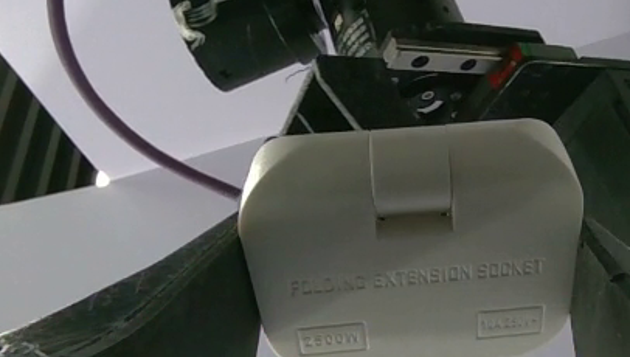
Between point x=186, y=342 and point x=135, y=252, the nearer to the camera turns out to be point x=186, y=342.
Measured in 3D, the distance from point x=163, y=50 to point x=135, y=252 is 313 millimeters.
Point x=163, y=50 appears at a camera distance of 1018 millimeters.
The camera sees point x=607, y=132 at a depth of 235 millimeters.
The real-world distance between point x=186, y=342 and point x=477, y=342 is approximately 58 millimeters.
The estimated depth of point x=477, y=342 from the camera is 132 millimeters.
